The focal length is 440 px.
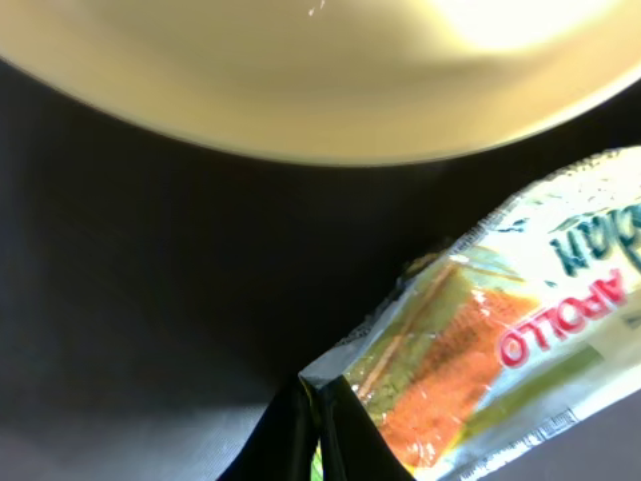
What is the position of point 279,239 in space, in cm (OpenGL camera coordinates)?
(-0.9, 0.0, -9.5)

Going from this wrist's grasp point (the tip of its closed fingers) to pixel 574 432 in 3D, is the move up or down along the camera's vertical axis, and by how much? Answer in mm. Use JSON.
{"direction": "down", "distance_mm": 19}

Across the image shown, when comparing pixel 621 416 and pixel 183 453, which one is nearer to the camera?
pixel 183 453

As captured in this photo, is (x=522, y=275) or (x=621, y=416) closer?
(x=522, y=275)

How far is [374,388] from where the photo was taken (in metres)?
0.093

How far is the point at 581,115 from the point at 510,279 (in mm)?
44

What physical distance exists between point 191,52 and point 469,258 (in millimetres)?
69

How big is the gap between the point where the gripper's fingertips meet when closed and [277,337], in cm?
1.4

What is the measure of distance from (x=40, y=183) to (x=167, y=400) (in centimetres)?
5.3

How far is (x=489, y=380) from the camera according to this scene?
9.7cm

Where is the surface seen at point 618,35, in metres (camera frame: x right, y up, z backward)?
(0.066, 0.045, -0.097)

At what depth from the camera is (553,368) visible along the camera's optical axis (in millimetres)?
99

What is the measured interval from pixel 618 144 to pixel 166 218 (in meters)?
0.107

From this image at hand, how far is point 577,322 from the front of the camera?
99mm

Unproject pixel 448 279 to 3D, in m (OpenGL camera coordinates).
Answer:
(0.027, -0.008, -0.093)

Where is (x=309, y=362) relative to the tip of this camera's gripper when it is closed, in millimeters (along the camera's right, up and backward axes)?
(0, 5, -7)

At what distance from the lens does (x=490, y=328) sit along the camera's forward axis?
9.6 cm

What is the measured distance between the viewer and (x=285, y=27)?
0.084 m

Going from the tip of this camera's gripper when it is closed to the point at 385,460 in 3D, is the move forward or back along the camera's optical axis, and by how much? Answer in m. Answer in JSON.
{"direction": "back", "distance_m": 0.037}

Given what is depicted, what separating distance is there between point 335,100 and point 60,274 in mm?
66

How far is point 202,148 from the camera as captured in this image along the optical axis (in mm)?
89

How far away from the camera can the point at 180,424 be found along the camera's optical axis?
0.098 metres

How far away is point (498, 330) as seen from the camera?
0.315ft
